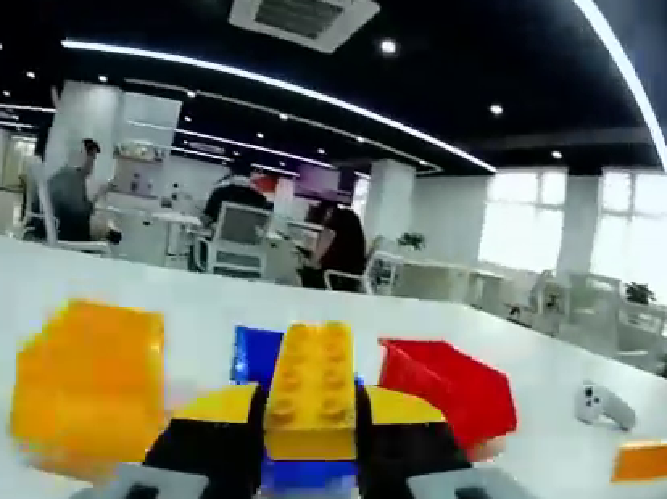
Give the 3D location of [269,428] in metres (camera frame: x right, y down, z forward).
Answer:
(-0.018, 0.055, 0.093)

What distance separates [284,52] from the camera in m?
2.99

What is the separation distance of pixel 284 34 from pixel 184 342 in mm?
2687

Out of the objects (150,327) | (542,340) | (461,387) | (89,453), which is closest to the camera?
(89,453)

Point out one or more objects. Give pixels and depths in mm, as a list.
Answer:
- yellow block (311, 390): 114 mm

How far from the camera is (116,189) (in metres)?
3.09

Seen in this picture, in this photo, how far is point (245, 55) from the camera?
3.08 metres

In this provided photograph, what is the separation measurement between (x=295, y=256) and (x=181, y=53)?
252.9 cm

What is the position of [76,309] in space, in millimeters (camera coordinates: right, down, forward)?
(-253, 65, 264)

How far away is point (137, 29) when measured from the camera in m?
2.42

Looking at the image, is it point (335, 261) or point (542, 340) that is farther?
point (335, 261)

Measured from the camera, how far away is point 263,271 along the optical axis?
273.8 cm

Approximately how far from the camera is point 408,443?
73 millimetres

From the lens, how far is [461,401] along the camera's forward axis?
11.98 inches

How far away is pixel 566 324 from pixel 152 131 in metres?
4.21

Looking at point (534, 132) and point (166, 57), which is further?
point (534, 132)

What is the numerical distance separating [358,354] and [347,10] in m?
2.28

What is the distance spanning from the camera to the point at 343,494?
227 mm
